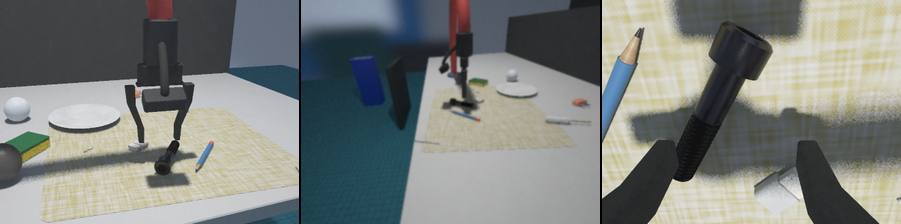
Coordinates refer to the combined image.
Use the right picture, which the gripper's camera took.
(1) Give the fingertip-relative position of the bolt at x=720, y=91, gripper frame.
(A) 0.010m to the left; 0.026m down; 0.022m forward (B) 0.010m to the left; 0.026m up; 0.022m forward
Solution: B
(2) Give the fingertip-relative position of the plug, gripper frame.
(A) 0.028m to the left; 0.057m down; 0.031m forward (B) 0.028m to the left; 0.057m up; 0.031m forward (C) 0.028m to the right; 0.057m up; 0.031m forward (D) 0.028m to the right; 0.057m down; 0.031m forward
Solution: D
